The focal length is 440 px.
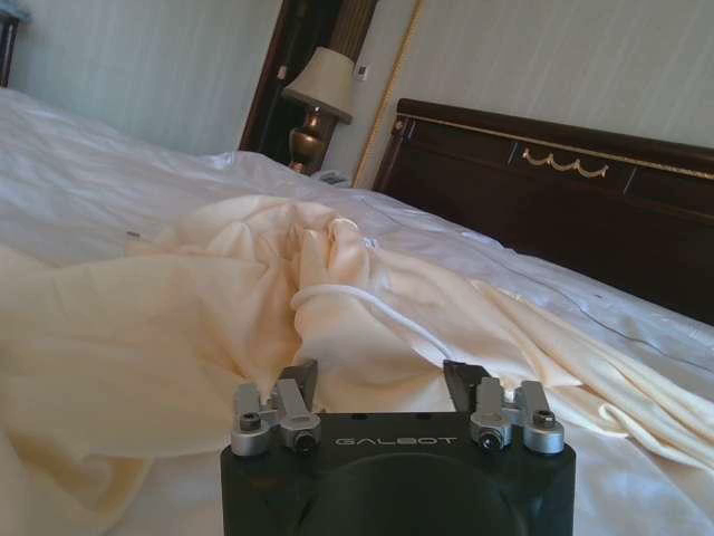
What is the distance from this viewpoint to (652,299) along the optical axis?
57.43 inches

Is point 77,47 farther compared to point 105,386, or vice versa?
point 77,47

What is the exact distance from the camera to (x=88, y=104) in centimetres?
296.4

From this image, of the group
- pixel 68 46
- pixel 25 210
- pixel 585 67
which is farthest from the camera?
pixel 68 46

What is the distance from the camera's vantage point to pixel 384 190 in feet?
7.862

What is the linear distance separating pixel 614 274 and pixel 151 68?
321.0 cm

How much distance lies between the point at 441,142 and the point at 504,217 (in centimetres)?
53.8

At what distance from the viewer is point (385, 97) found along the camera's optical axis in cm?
251.9

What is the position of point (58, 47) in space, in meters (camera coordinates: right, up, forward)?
(-1.904, 1.434, 2.759)

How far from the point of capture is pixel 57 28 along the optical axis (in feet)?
8.929

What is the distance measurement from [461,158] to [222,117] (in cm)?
229.7

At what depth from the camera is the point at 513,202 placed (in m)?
1.854

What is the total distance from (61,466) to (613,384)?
431 millimetres

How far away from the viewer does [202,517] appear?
0.594 feet

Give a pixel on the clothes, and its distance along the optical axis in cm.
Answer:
(280,292), 30.5 cm

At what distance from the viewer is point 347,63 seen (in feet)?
8.158

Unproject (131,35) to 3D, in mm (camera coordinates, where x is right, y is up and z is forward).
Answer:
(-1555, 1626, 2967)

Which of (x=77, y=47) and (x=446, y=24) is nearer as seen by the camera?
(x=446, y=24)
